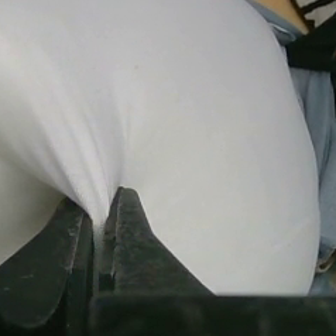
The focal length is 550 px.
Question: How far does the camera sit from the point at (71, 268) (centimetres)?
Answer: 8.9cm.

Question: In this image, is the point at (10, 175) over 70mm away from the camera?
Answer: Yes.

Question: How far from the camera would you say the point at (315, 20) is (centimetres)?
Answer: 86.6cm.

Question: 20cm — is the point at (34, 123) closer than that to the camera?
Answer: Yes.

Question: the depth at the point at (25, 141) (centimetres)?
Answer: 15.5cm.

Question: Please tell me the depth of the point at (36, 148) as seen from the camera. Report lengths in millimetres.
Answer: 155mm.

